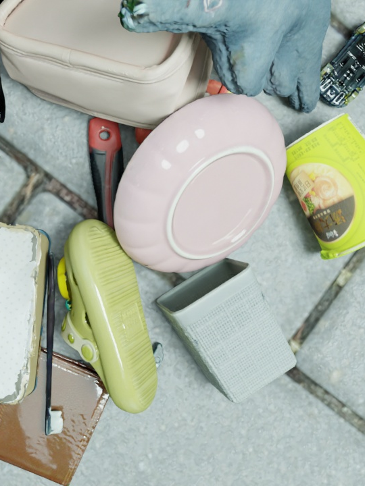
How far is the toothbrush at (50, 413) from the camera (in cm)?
60.7
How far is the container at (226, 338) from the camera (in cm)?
62.7
